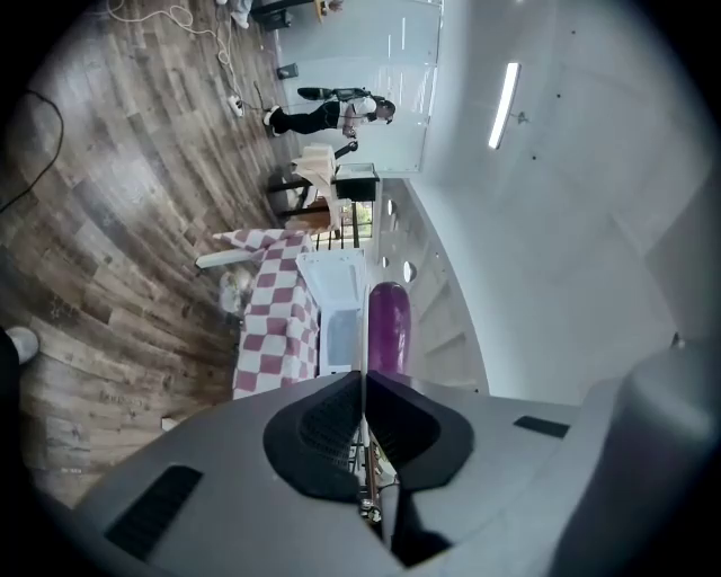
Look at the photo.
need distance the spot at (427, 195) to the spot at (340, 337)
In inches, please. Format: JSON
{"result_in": 129}
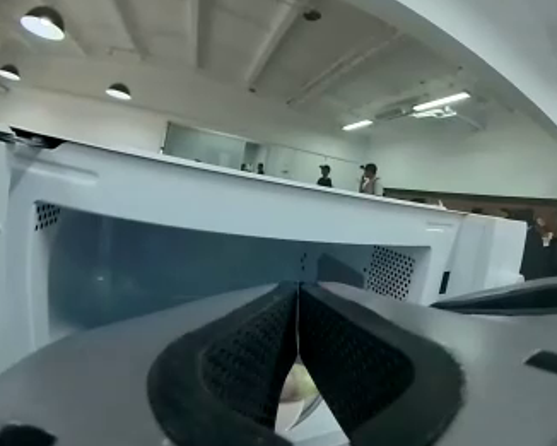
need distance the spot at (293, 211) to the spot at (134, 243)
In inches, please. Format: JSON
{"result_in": 12}
